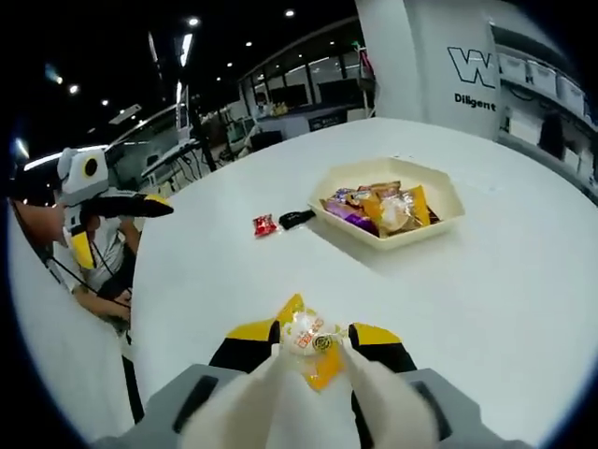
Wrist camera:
Prompt: What's the depth of the surface at (333, 118) in this frame, in meters?
Response: About 2.068 m

Prompt: Given 3 m, is the surface at (272, 123) nearer the camera than that? Return a boolean.
Response: True

Prompt: Is it the surface at (367, 367) or the surface at (441, 236) that's farther from the camera?
Response: The surface at (441, 236)

Prompt: How far is the surface at (189, 245) from me, looking through this camera, in meters?
Response: About 0.282 m

